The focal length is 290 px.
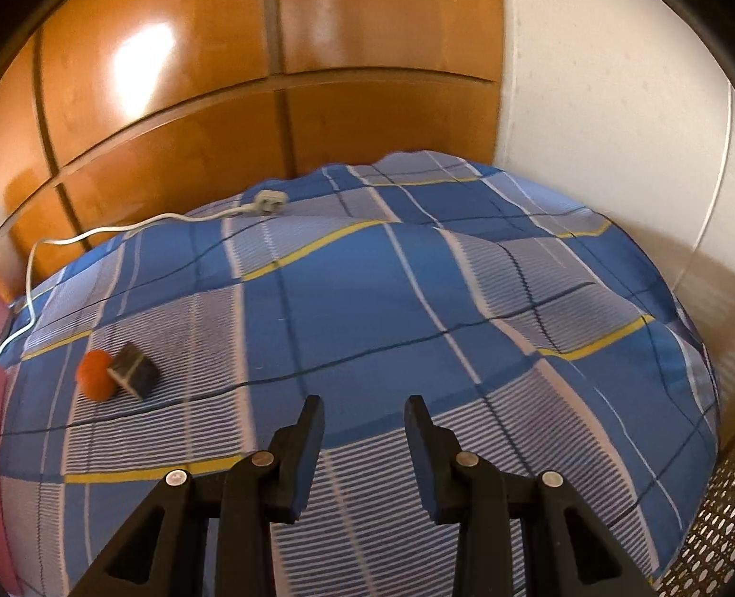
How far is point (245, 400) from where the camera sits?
152mm

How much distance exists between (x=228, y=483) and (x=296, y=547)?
73 mm

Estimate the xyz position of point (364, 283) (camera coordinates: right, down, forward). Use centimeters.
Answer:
(-0.2, -1.2, 22.0)

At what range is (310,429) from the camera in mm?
86

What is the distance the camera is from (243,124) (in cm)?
33.5

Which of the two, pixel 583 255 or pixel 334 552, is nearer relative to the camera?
pixel 334 552

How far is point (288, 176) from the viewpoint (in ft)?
1.364

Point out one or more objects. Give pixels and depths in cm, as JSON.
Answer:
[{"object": "plug", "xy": [269, 201], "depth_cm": 30.3}]

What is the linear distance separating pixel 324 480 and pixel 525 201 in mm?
394

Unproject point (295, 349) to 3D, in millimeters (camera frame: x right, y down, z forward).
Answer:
(-46, 32, 180)

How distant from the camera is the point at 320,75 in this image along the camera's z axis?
327 millimetres

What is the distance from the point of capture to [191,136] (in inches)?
12.36

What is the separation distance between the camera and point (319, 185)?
0.372 meters

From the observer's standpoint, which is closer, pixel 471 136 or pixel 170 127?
pixel 170 127

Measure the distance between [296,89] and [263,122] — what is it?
0.067 metres

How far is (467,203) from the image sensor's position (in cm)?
32.9

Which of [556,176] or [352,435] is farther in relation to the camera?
[556,176]

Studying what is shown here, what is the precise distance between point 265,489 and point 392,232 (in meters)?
0.196
